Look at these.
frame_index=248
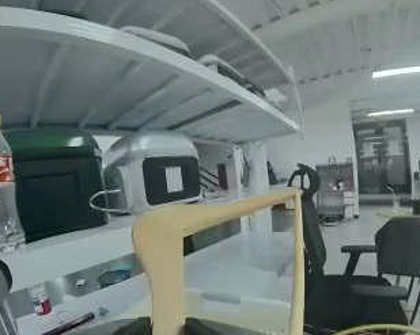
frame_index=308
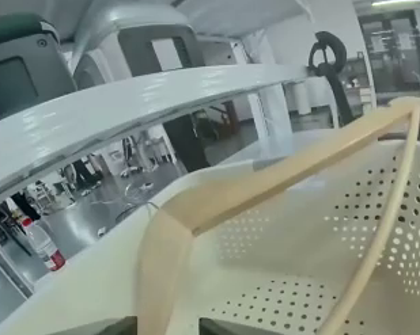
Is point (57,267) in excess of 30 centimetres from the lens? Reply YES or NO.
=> YES
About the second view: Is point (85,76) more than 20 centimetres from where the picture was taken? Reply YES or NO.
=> YES
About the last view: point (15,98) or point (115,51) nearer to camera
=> point (15,98)
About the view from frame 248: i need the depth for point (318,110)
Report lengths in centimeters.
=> about 465.8 centimetres
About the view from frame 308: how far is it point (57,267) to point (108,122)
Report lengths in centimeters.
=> about 57.8 centimetres
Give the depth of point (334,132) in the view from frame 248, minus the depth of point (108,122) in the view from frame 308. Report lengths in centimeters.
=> 433.3 centimetres
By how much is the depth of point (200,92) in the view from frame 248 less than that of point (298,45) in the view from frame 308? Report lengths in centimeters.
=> 332.5 centimetres
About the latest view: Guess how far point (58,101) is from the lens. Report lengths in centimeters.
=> about 16.6 centimetres
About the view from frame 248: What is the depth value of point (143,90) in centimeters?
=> about 68.0 centimetres
